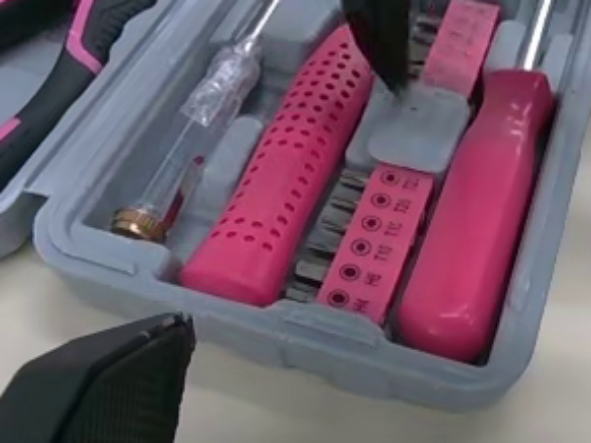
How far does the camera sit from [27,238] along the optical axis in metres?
0.211

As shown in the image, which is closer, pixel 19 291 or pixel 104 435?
pixel 104 435

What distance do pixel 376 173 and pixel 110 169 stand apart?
0.066 m

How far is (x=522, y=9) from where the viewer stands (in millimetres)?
257

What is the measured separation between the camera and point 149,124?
0.216m

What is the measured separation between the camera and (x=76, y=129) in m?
0.218

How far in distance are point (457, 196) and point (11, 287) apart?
112 millimetres

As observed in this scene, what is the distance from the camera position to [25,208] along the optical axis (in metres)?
0.204

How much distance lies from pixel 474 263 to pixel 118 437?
11.9cm

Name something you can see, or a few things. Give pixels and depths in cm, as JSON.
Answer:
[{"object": "pink screwdriver", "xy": [472, 212], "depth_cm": 19.1}, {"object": "pink hammer handle", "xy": [289, 157], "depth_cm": 20.5}, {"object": "bit holder", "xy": [397, 200], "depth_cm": 19.8}, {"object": "grey tool case", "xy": [285, 336], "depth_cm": 17.0}]

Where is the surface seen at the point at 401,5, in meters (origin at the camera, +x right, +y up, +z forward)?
(0.027, 0.055, 0.205)

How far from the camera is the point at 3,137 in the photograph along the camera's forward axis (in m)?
0.215

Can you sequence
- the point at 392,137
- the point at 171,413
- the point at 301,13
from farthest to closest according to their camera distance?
1. the point at 301,13
2. the point at 392,137
3. the point at 171,413

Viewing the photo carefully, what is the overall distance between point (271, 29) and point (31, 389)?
18.4cm

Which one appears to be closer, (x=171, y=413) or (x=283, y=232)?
(x=171, y=413)

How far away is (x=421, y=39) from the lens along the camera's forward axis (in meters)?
0.241

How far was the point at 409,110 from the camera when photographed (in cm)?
21.7

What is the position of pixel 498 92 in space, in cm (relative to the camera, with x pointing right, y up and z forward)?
(5.6, 3.5, 21.6)
